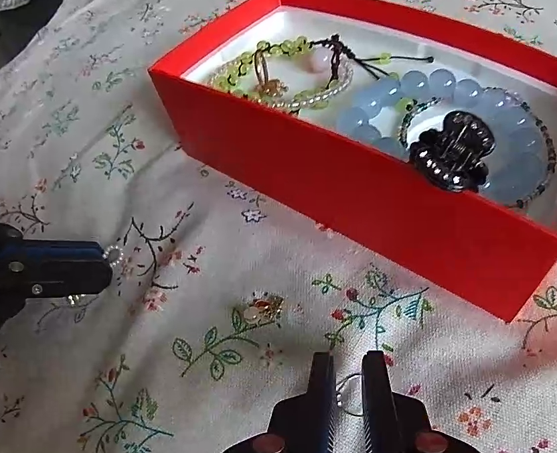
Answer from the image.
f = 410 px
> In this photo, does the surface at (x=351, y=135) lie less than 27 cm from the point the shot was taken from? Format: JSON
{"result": true}
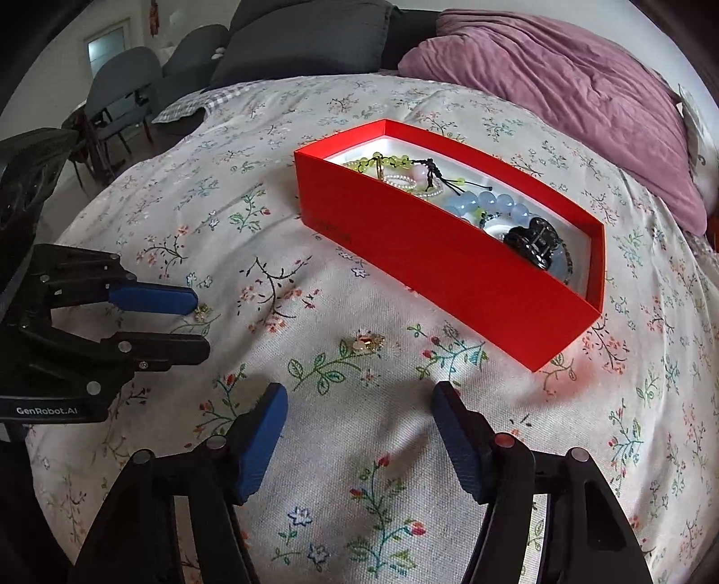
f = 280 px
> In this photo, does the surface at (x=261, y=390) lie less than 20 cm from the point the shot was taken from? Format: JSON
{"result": true}
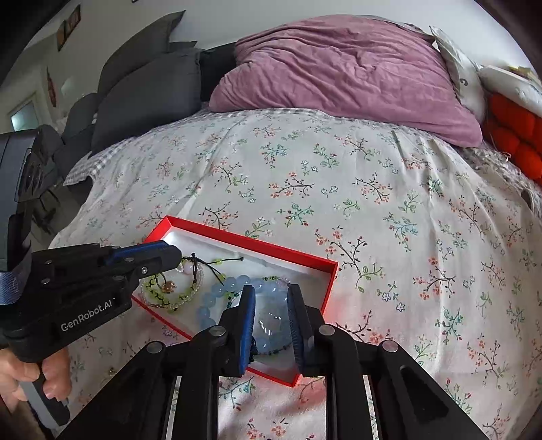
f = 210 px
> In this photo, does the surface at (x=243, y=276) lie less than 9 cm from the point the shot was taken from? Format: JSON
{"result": false}
